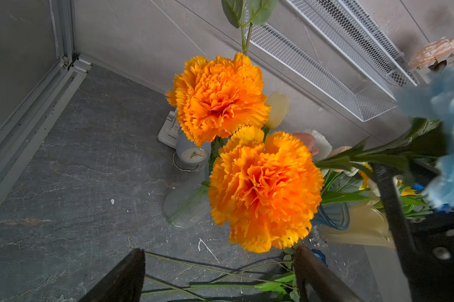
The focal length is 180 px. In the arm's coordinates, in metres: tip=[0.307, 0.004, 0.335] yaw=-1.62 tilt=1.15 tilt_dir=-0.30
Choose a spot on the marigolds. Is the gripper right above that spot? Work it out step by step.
Marigolds: pixel (264, 193)
Going straight down, the gripper lands at: (130, 284)
Gap right in the image ~ 0.019 m
Gap up in the image ~ 0.031 m
Image right, in the arm's axes = (cos(yaw), sin(yaw)) = (cos(-1.62), sin(-1.62)) = (-0.049, -0.999)
Image up, in the arm's axes = (-sin(yaw), cos(yaw)) = (0.999, -0.049)
Move = gap right * image right + gap up * image up = 0.019 * (-0.049, -0.999) + 0.031 * (0.999, -0.049) = (0.030, -0.020) m
New position = tip + move = (0.307, 0.004) + (0.030, -0.020) = (0.337, -0.016) m
Length of the move = sqrt(0.030**2 + (-0.020)**2) = 0.036 m
Lined up (within 0.02 m)? 0.036 >= 0.02, so no
